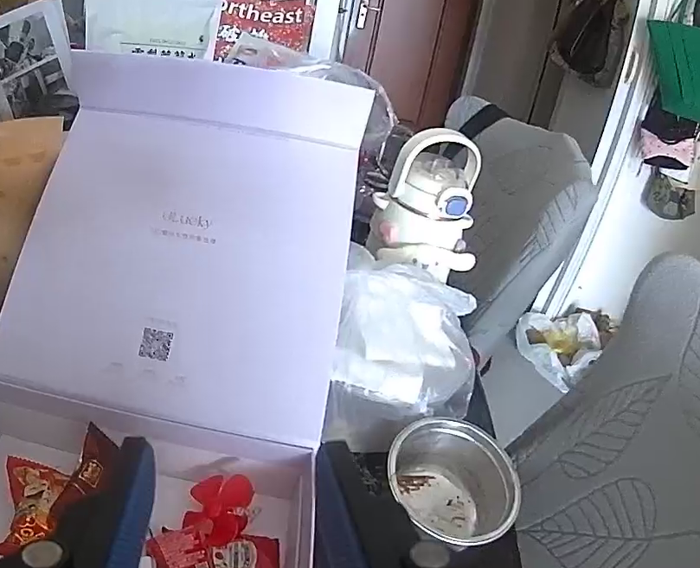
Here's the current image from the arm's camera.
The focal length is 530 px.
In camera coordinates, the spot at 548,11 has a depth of 273.7 cm.
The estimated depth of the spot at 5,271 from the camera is 34.8 cm.
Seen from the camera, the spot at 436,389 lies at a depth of 35.1 cm.
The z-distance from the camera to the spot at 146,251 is 33.5 cm.
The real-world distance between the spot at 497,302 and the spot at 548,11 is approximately 289.4 cm.
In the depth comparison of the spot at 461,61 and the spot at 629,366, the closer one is the spot at 629,366.
